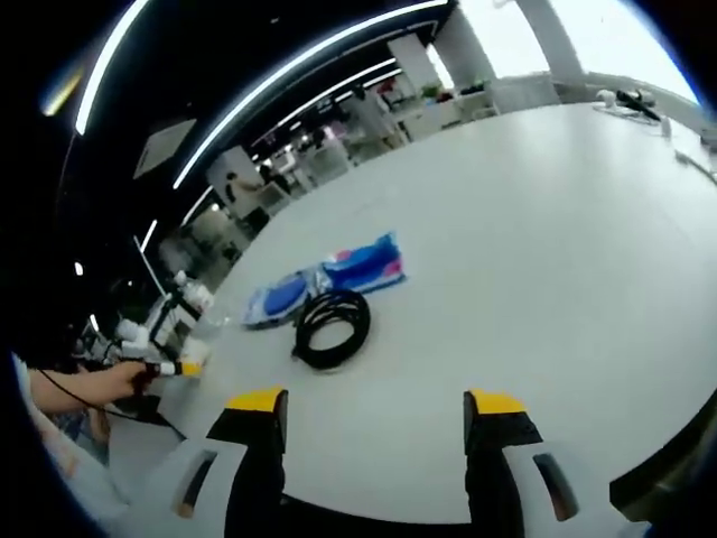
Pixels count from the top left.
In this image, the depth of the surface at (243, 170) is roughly 4025 mm.
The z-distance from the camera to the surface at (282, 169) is 3192 mm.
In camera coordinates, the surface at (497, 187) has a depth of 354 mm.
